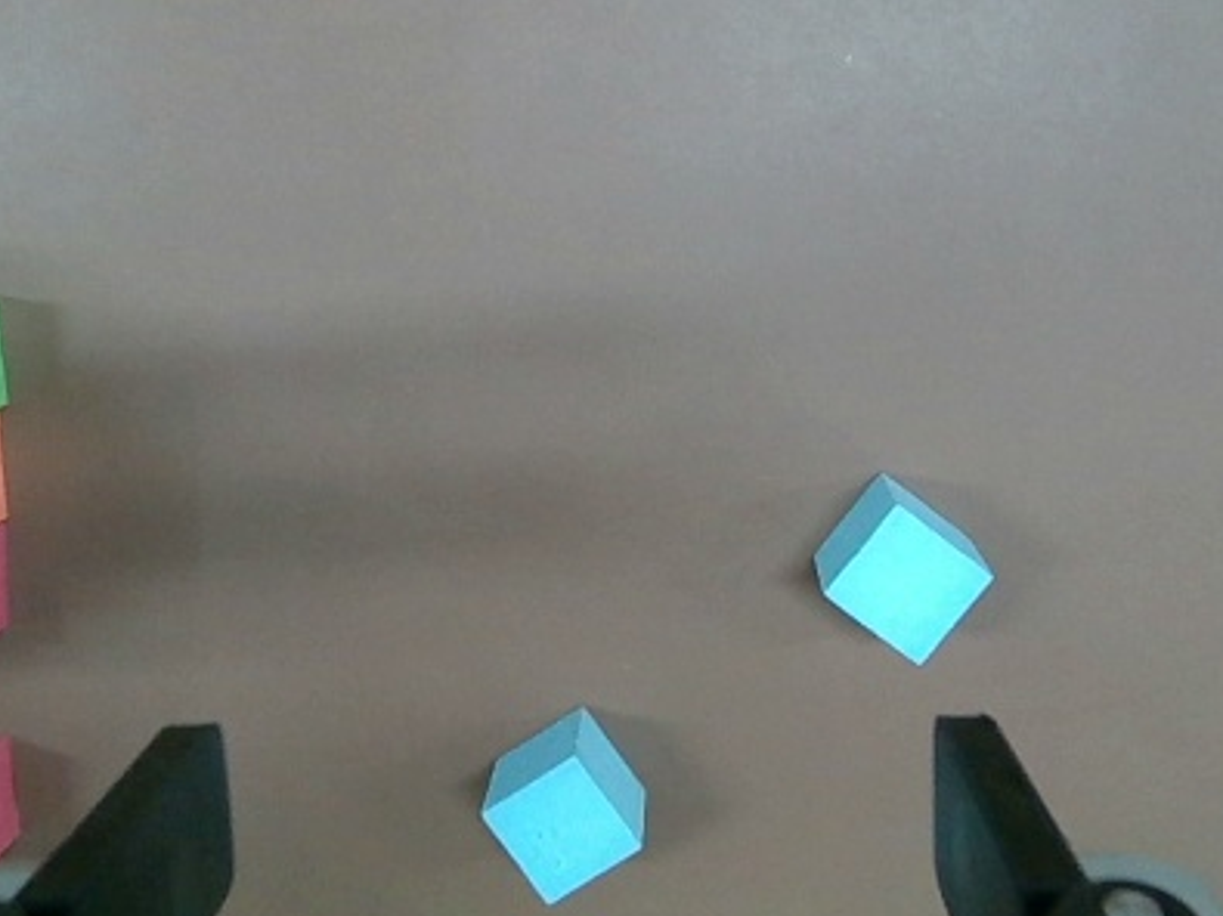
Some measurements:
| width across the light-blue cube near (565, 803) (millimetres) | 73 |
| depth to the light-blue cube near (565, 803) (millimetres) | 601 |
